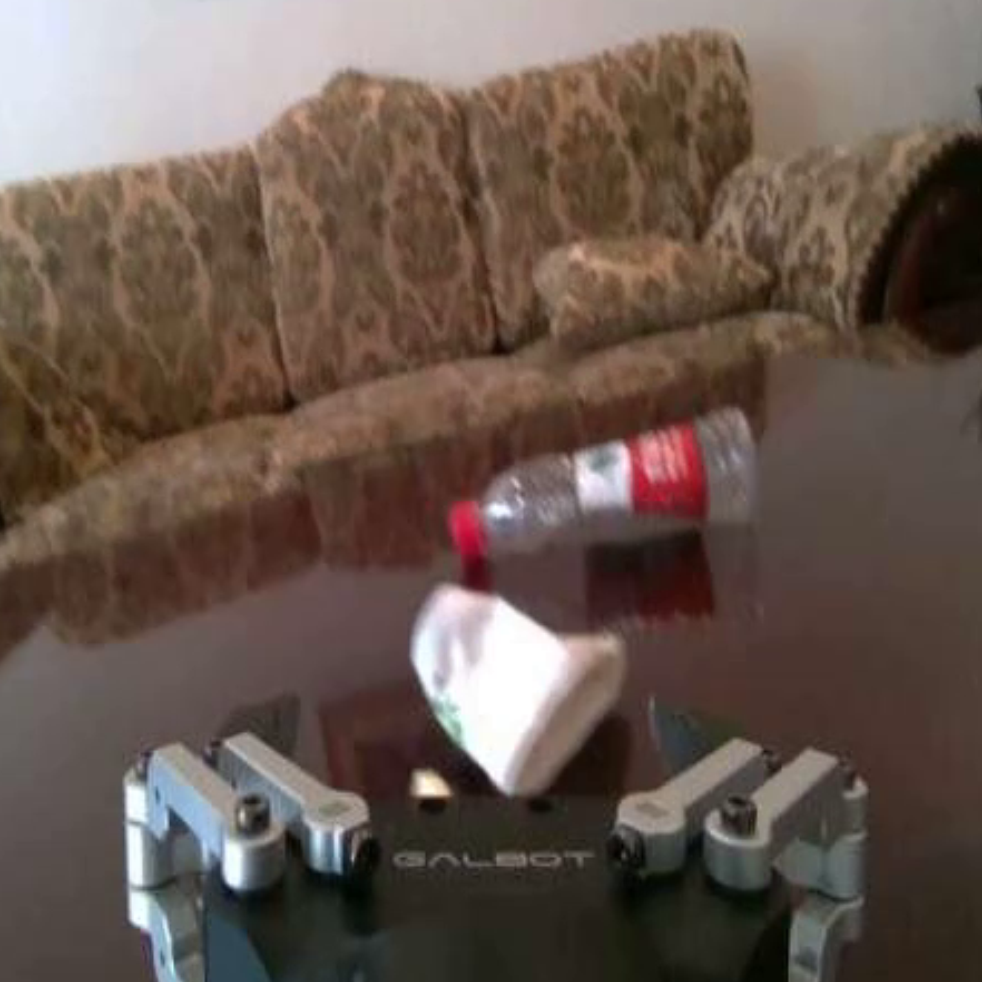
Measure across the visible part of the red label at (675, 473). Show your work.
Actual size ≈ 5.3 cm
Edges: (630, 476), (705, 472)
Size in pixels = √((705 − 630)² + (476 − 472)²) = 75 px
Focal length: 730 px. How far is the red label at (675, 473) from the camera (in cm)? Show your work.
Depth = focal length × actual size / size in pixels = 730 × 5.3 / 75 = 51.6 cm
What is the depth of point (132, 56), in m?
1.951
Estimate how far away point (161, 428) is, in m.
1.727
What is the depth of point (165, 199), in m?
1.751
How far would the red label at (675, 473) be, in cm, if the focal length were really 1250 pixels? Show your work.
Depth = focal length × actual size / size in pixels = 1250 × 5.3 / 75 = 88.3 cm
